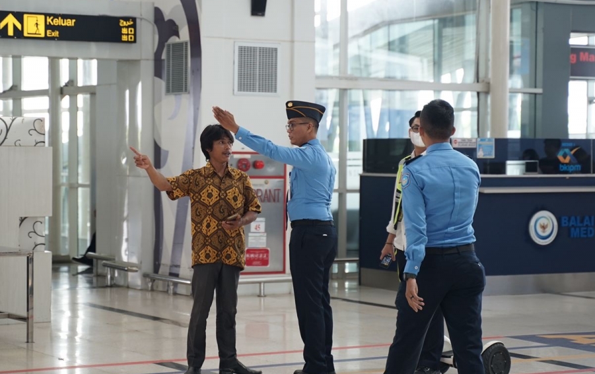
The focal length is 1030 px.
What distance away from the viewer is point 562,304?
11.0m

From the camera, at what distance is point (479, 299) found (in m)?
5.04

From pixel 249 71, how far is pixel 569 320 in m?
4.39

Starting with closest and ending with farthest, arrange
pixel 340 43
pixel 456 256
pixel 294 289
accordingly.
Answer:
pixel 456 256 → pixel 294 289 → pixel 340 43

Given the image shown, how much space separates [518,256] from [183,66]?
171 inches

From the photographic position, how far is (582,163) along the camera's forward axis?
12.3 m

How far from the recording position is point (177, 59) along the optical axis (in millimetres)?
11725

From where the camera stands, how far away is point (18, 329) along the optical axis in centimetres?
901

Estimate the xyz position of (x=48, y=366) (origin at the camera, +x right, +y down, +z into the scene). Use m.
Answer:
(-1.74, 1.25, 7.17)

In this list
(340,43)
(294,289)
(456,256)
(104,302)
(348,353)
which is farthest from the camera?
(340,43)

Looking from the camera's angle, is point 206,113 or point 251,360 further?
point 206,113

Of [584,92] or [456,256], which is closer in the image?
[456,256]

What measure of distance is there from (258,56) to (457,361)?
7.11 metres

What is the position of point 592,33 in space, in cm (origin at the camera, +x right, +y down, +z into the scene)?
(465, -241, 1639)

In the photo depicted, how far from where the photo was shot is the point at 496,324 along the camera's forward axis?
940cm

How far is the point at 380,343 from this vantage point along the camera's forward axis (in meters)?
8.32

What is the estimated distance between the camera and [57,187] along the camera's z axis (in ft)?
51.4

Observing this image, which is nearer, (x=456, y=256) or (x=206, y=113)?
(x=456, y=256)

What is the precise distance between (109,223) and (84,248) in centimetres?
229

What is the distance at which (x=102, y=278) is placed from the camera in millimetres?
13240

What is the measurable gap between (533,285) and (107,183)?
17.9 feet

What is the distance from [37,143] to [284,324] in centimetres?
279

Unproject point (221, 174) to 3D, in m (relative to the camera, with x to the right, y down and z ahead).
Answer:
(-0.49, -0.08, 6.65)
